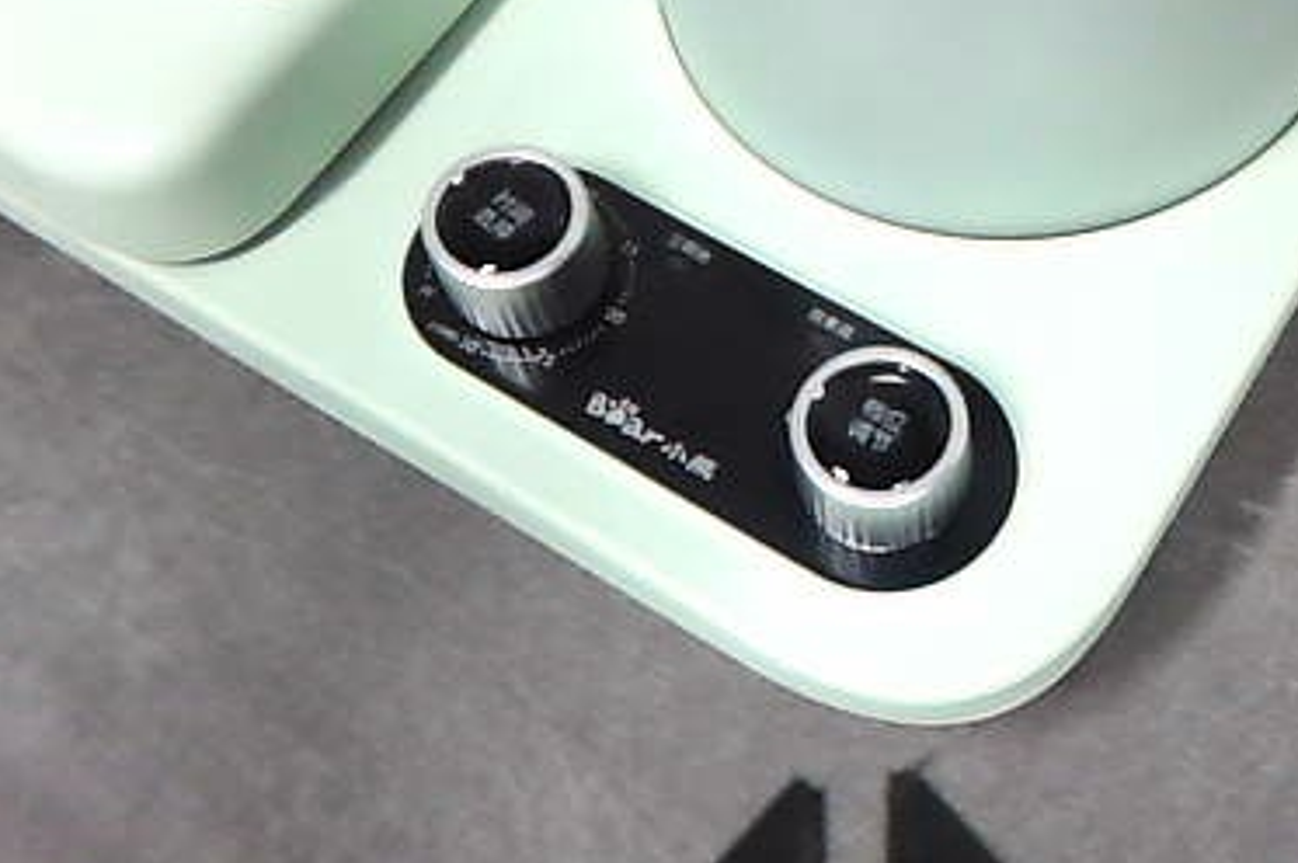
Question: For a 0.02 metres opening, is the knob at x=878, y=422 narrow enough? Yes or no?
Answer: no

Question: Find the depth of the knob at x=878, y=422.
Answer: Depth: 28.2 centimetres.

